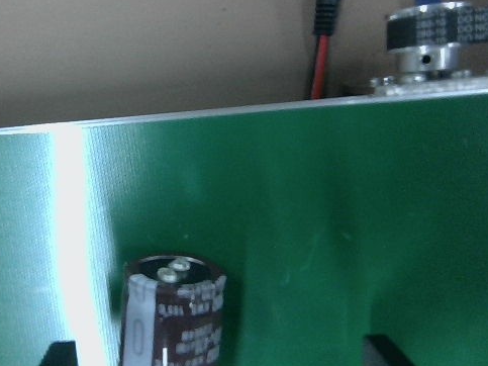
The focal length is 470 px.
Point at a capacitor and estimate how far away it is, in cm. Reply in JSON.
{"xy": [174, 337], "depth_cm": 13.7}
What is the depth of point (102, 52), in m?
0.212
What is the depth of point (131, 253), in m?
0.160
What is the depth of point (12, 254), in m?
0.165
